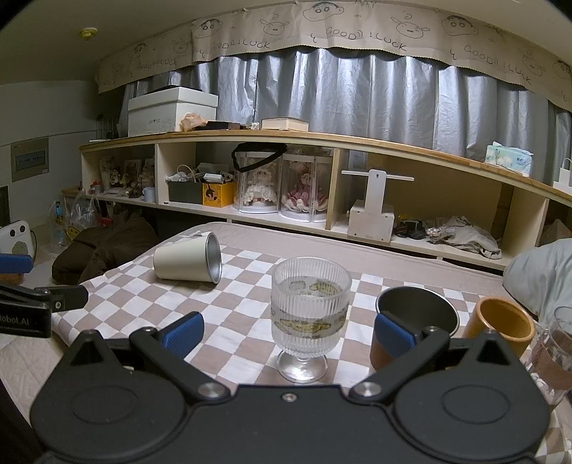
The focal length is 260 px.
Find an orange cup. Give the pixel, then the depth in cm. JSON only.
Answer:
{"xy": [504, 321], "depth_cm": 19.7}

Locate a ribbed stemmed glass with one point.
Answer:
(309, 314)

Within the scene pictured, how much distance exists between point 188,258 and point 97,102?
7.981 ft

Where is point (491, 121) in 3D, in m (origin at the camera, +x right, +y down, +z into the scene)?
(0.789, -0.494, 0.741)

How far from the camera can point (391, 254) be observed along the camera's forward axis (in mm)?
704

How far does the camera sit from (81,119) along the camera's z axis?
1.580 meters

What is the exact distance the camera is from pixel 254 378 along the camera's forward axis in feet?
0.851

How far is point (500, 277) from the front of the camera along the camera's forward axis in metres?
0.624

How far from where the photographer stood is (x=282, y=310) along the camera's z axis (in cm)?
22.1

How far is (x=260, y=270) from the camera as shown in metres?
0.471

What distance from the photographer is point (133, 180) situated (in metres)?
1.233

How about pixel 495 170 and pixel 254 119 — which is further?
pixel 254 119

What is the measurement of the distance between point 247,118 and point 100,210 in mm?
906

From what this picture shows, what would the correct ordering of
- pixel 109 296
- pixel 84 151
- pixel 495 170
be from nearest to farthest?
1. pixel 109 296
2. pixel 495 170
3. pixel 84 151

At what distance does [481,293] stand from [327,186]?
1.817 ft

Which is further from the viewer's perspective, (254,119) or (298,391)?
(254,119)

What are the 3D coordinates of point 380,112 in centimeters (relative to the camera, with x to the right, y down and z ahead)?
(34.3, -51.7, 89.2)

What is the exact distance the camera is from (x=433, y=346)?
0.073 metres

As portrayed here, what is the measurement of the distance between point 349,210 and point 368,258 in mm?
312
